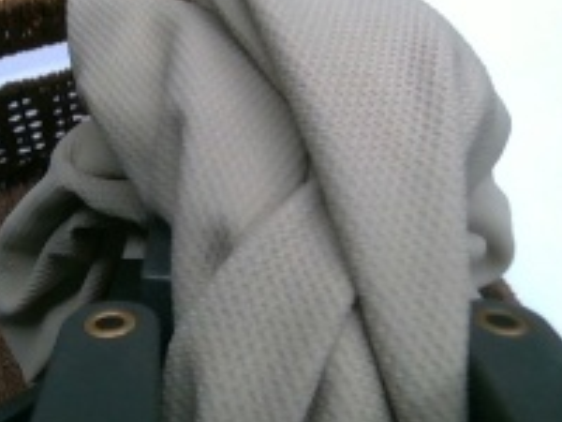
**Does pixel column 313, row 271 appear deeper in the image than pixel column 495, row 234?**
no

